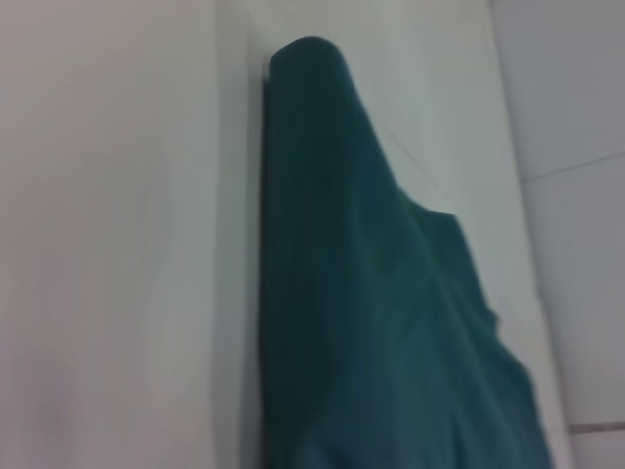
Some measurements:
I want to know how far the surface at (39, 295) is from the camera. I'd estimate 0.185 m.
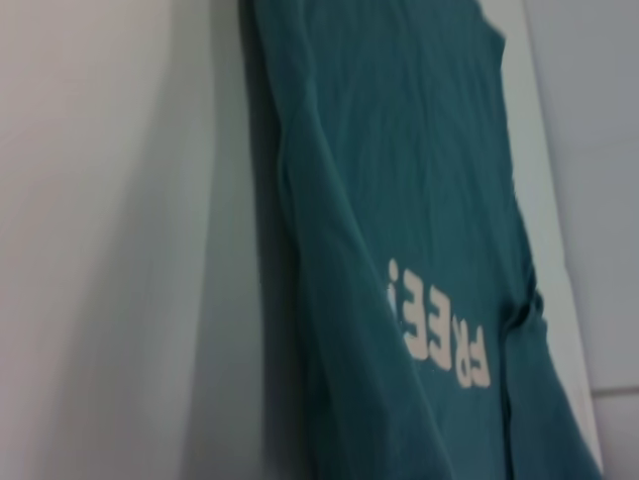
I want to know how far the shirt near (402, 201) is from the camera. I'd estimate 0.405 m.
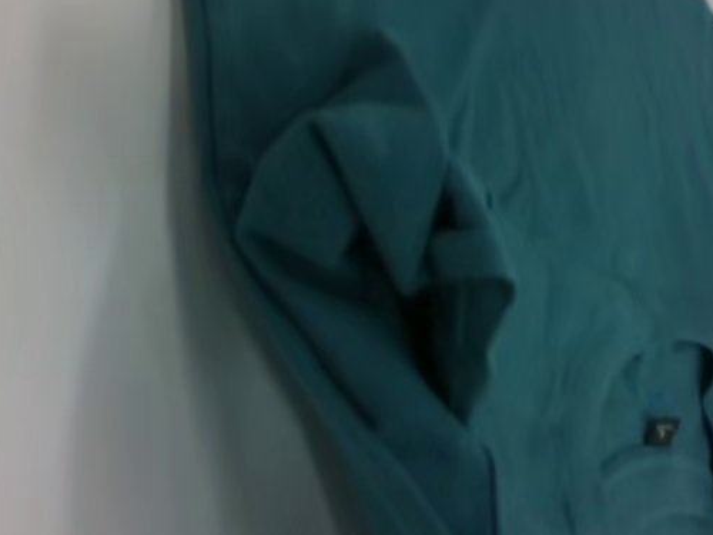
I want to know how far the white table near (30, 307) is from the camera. I'd estimate 0.181 m.
